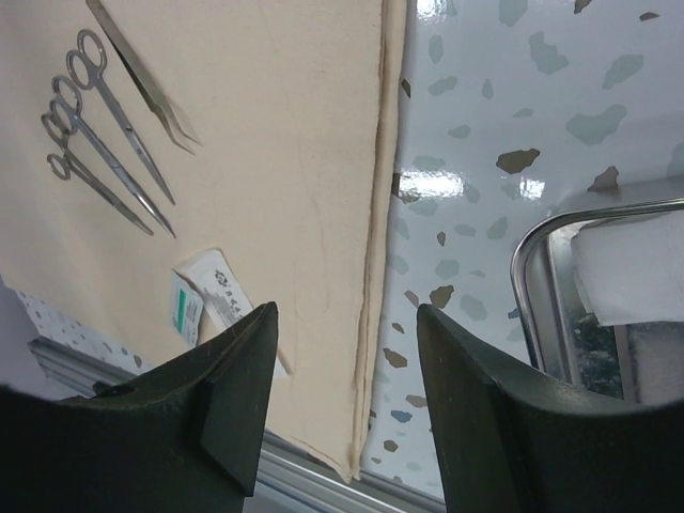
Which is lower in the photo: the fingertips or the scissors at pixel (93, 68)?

the fingertips

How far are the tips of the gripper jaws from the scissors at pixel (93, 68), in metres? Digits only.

0.299

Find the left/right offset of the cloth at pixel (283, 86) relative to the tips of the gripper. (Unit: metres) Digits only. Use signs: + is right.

-0.036

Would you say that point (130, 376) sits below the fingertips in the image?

yes

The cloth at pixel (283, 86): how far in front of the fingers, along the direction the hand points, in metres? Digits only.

0.146

